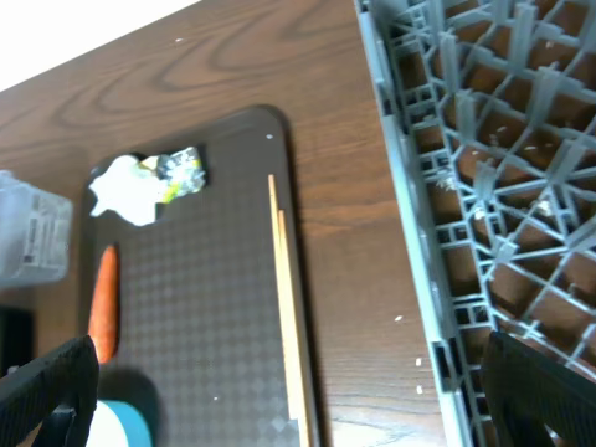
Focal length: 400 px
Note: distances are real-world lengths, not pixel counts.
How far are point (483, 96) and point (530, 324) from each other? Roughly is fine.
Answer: 19 centimetres
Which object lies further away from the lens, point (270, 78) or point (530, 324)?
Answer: point (270, 78)
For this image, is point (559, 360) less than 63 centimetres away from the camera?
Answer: yes
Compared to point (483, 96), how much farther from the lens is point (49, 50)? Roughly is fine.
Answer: 26 centimetres
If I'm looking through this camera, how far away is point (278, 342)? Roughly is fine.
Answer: 39 centimetres
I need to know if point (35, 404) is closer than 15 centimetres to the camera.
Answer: yes
